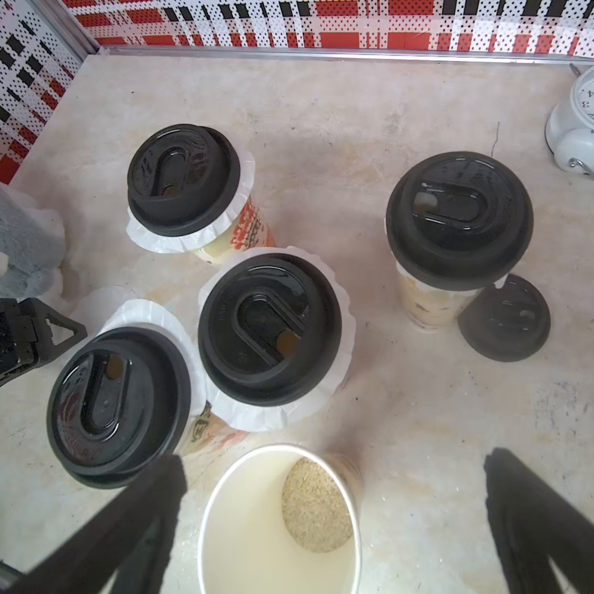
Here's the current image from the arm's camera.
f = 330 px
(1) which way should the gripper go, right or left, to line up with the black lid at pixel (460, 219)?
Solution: Right
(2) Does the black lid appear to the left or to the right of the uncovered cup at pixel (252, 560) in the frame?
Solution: Right
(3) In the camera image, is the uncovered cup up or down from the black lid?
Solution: Down
